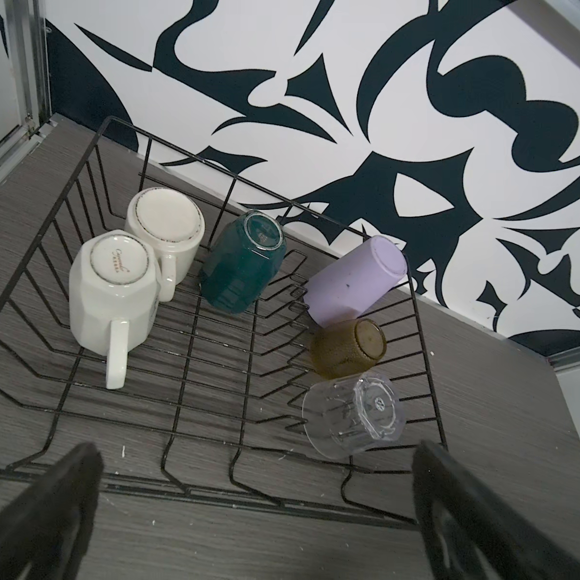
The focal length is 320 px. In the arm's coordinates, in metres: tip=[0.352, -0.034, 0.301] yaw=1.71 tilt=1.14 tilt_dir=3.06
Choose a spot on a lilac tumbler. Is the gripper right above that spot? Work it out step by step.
Lilac tumbler: pixel (355, 281)
Where the gripper would land: (125, 505)
Gap right in the picture ~ 0.217 m
Gap up in the picture ~ 0.222 m
Picture right, in the arm's axes = (cos(yaw), sin(yaw)) = (cos(1.71), sin(1.71)) = (-0.139, 0.990)
Picture up, in the arm's axes = (-sin(yaw), cos(yaw)) = (-0.990, -0.139)
Move = gap right * picture right + gap up * picture up = 0.217 * (-0.139, 0.990) + 0.222 * (-0.990, -0.139) = (-0.250, 0.184) m
Target = tip + move = (0.352, -0.034) + (-0.250, 0.184) = (0.102, 0.150) m
Length of the move = sqrt((-0.250)**2 + 0.184**2) = 0.310 m
Lined up (within 0.02 m)? 0.310 >= 0.02, so no
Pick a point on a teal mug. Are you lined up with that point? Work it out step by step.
Teal mug: pixel (239, 268)
Where the gripper would land: (125, 505)
Gap right in the picture ~ 0.062 m
Gap up in the picture ~ 0.199 m
Picture right, in the arm's axes = (cos(yaw), sin(yaw)) = (cos(1.71), sin(1.71)) = (-0.139, 0.990)
Picture up, in the arm's axes = (-sin(yaw), cos(yaw)) = (-0.990, -0.139)
Move = gap right * picture right + gap up * picture up = 0.062 * (-0.139, 0.990) + 0.199 * (-0.990, -0.139) = (-0.206, 0.034) m
Target = tip + move = (0.352, -0.034) + (-0.206, 0.034) = (0.146, 0.000) m
Length of the move = sqrt((-0.206)**2 + 0.034**2) = 0.209 m
Lined up (within 0.02 m)? 0.209 >= 0.02, so no
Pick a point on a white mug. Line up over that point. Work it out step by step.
White mug: pixel (165, 222)
Where the gripper would land: (125, 505)
Gap right in the picture ~ -0.023 m, after correcting for the viewing angle (in raw pixels, the point is right of the landing spot)
Gap up in the picture ~ 0.225 m
Picture right, in the arm's axes = (cos(yaw), sin(yaw)) = (cos(1.71), sin(1.71)) = (-0.139, 0.990)
Picture up, in the arm's axes = (-sin(yaw), cos(yaw)) = (-0.990, -0.139)
Move = gap right * picture right + gap up * picture up = -0.023 * (-0.139, 0.990) + 0.225 * (-0.990, -0.139) = (-0.220, -0.054) m
Target = tip + move = (0.352, -0.034) + (-0.220, -0.054) = (0.132, -0.088) m
Length of the move = sqrt((-0.220)**2 + (-0.054)**2) = 0.227 m
Already lined up (within 0.02 m)? 0.227 >= 0.02, so no
